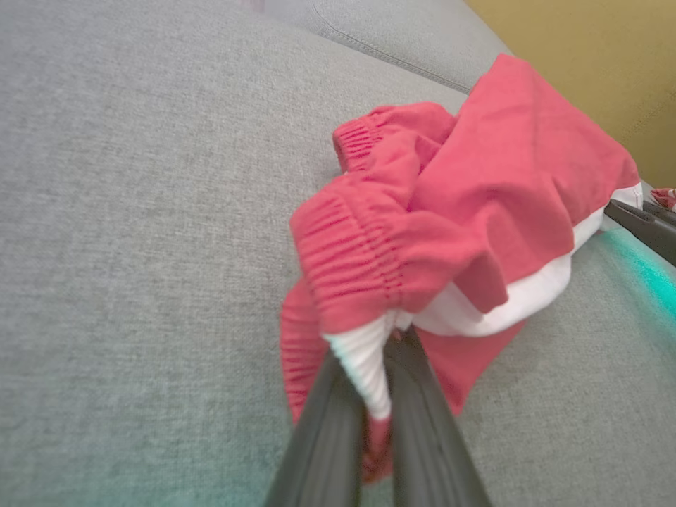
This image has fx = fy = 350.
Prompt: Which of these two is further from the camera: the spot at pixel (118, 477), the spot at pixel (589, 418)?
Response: The spot at pixel (589, 418).

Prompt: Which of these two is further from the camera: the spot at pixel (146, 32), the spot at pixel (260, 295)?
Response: The spot at pixel (146, 32).

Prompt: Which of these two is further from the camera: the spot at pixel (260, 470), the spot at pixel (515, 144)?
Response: The spot at pixel (515, 144).

